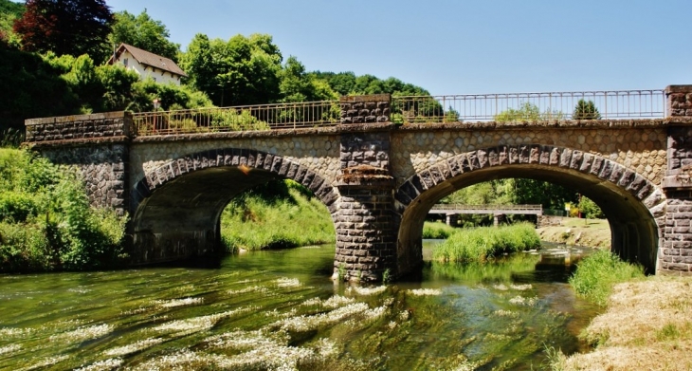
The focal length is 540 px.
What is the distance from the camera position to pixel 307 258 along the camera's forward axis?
79.0ft

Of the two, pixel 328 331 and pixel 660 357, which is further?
pixel 328 331

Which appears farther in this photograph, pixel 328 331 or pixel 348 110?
pixel 348 110

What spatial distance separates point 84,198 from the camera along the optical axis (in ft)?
63.5

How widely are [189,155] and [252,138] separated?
7.88 feet

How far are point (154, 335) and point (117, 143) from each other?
37.0ft

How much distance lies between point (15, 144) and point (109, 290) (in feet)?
48.2

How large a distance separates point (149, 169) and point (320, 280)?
741cm

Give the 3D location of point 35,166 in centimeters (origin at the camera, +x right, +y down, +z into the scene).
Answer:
(-1150, -70, 2014)

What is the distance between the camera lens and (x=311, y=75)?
77.6m

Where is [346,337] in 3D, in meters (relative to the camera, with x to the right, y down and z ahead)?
(0.01, 2.71, 9.73)

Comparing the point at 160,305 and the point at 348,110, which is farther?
the point at 348,110

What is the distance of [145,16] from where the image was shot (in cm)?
7781

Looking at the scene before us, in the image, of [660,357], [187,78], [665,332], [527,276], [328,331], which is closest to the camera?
[660,357]

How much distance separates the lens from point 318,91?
6956cm

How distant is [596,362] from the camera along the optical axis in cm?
688

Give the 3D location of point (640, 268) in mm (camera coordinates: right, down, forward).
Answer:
(7970, 2233, 14727)

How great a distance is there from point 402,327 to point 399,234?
6.09 meters

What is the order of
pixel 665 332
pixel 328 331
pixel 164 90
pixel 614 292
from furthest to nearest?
pixel 164 90 → pixel 614 292 → pixel 328 331 → pixel 665 332

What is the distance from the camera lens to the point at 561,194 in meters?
59.2

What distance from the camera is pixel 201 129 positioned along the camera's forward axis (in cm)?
1969

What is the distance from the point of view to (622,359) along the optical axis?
22.1ft

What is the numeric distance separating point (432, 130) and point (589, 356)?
942cm
